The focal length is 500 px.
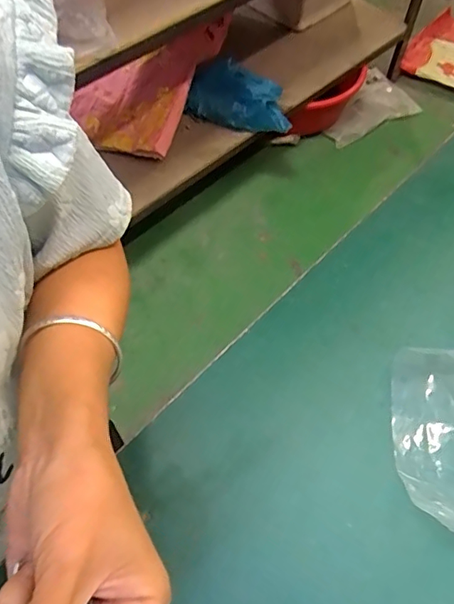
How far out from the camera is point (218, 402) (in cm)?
39.1

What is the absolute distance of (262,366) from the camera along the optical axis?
0.416 metres

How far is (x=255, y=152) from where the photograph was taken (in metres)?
1.516

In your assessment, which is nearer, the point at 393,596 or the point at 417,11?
the point at 393,596

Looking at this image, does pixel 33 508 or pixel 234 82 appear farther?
pixel 234 82

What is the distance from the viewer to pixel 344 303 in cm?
45.1

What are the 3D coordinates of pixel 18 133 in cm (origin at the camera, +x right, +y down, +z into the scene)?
(-10.3, -8.3, 24.7)

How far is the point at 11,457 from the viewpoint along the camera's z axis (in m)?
0.282

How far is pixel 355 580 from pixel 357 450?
88mm

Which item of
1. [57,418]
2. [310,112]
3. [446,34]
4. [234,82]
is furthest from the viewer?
[446,34]

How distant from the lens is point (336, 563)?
1.118ft

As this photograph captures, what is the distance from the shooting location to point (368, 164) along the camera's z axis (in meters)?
1.529

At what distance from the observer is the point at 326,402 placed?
1.324 ft

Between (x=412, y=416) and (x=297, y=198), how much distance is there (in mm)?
1136

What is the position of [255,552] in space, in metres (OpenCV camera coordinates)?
(0.020, 0.172, 0.341)

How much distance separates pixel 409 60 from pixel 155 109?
1.035 metres

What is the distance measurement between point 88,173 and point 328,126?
1.397m

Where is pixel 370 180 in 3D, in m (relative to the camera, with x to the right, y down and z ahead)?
(0.428, -0.364, 1.499)

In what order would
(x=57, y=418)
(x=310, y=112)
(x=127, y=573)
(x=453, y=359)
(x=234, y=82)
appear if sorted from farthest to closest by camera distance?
(x=310, y=112), (x=234, y=82), (x=453, y=359), (x=57, y=418), (x=127, y=573)

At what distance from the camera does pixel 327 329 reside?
43.7 centimetres

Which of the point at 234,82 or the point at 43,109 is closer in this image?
the point at 43,109

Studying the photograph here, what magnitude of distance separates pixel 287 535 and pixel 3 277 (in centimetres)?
25.3
